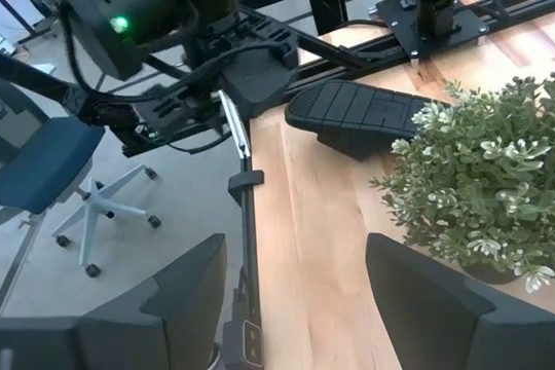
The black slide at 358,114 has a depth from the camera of 45.0 cm.
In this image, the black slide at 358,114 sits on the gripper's right.
